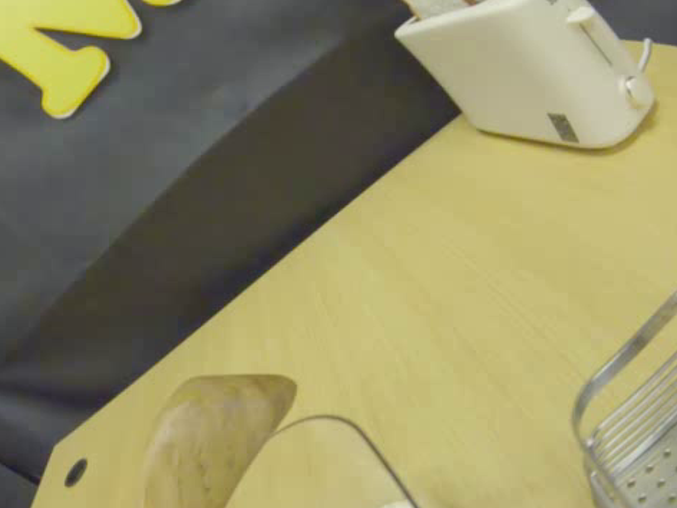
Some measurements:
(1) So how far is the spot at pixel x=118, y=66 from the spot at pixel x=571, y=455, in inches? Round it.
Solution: 23 in
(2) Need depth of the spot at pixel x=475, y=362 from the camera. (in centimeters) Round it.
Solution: 31 cm
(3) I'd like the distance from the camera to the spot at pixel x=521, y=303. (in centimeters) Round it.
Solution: 33 cm
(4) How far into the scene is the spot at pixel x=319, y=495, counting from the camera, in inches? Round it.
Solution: 11 in
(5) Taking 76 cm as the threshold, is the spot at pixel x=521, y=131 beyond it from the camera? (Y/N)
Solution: N
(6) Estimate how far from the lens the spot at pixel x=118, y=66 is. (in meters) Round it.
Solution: 0.47 m
